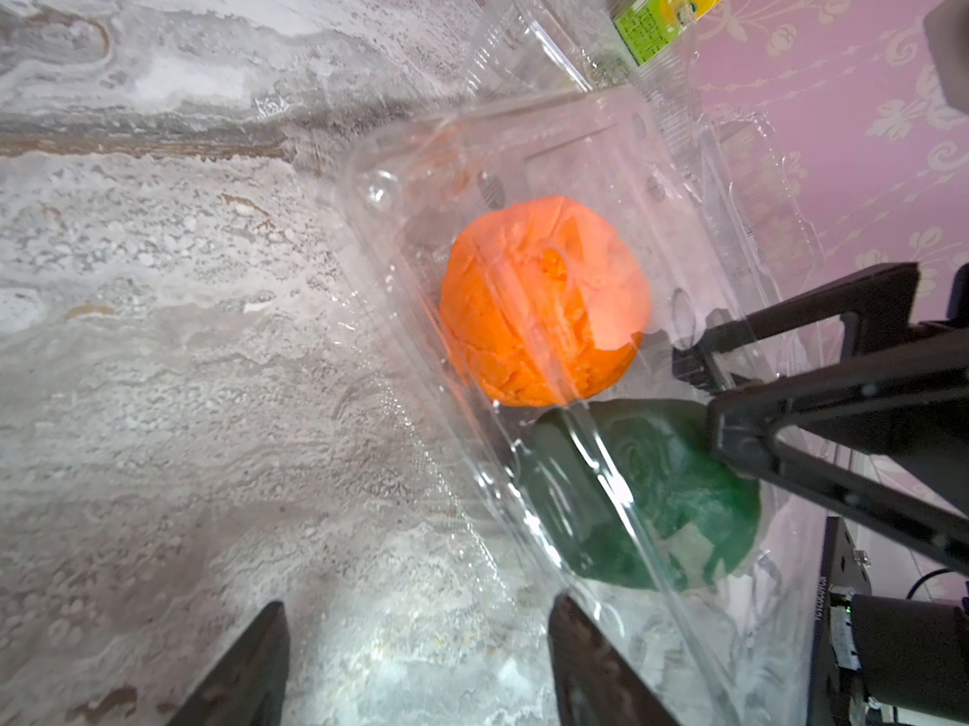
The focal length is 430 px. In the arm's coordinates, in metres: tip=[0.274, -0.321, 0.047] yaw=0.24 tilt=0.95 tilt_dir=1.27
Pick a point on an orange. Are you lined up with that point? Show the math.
Orange: at (547, 293)
Spot straight below the gripper: (348, 596)
Error right in the image ≈ 0.034 m
Error up in the image ≈ 0.078 m
Image right, in the arm's axes = (cos(yaw), sin(yaw)) = (cos(0.24), sin(0.24)) = (0.971, 0.238)
Image up, in the arm's axes = (-sin(yaw), cos(yaw)) = (-0.238, 0.971)
Move = error right × image right + error up × image up = 0.034 × (0.971, 0.238) + 0.078 × (-0.238, 0.971) = (0.014, 0.084) m
Goal = tip + move = (0.274, -0.321) + (0.014, 0.084) = (0.288, -0.237) m
Distance to move = √(0.014² + 0.084²) = 0.085 m
Lined up (within 0.02 m)? 0.085 ≥ 0.02, so no
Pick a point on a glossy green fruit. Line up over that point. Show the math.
Glossy green fruit: at (700, 504)
Spot straight below the gripper: (348, 596)
Error right in the image ≈ 0.076 m
Error up in the image ≈ 0.023 m
Image right, in the arm's axes = (cos(yaw), sin(yaw)) = (cos(0.24), sin(0.24)) = (0.971, 0.238)
Image up, in the arm's axes = (-sin(yaw), cos(yaw)) = (-0.238, 0.971)
Move = error right × image right + error up × image up = 0.076 × (0.971, 0.238) + 0.023 × (-0.238, 0.971) = (0.068, 0.040) m
Goal = tip + move = (0.274, -0.321) + (0.068, 0.040) = (0.342, -0.281) m
Distance to move = √(0.068² + 0.040²) = 0.079 m
Lined up before the move (within 0.02 m)? 0.079 ≥ 0.02, so no
